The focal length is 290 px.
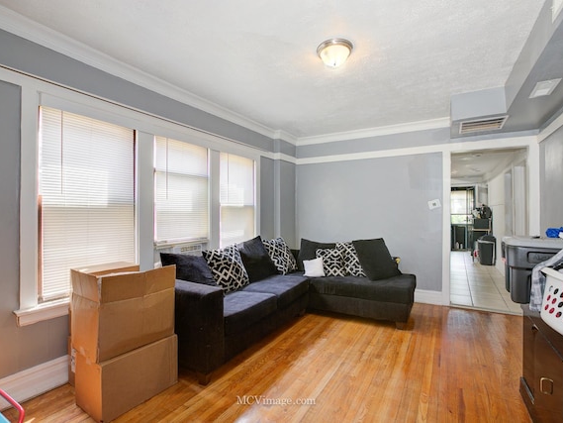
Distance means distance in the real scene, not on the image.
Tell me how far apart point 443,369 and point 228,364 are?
177cm

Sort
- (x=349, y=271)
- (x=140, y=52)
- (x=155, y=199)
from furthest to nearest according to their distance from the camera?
(x=349, y=271) → (x=155, y=199) → (x=140, y=52)

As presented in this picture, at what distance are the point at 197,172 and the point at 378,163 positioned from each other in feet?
8.91

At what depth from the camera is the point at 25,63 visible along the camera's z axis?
196cm

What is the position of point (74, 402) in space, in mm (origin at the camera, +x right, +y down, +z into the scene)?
(-1391, 1284, 1916)

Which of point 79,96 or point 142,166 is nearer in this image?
point 79,96

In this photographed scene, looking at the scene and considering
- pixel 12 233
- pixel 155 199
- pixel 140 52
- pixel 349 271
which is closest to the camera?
pixel 12 233

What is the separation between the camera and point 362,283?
3414 millimetres

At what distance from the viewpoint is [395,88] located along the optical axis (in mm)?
3049

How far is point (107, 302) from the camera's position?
1730mm

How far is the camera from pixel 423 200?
4.17 meters

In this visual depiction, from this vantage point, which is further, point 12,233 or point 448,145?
point 448,145

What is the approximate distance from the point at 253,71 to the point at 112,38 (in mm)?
1136

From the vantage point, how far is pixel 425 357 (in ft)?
8.46

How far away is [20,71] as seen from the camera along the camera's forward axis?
192 cm

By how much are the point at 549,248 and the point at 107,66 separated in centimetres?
345

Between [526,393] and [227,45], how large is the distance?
10.5ft

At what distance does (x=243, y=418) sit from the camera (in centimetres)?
178

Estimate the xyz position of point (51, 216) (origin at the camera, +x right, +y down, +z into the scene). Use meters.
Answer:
(-1.72, 0.04, 2.13)

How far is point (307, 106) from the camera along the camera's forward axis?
11.7 feet

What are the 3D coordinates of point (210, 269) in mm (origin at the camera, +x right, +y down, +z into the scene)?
(-709, 580, 2856)

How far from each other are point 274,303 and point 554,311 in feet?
6.71
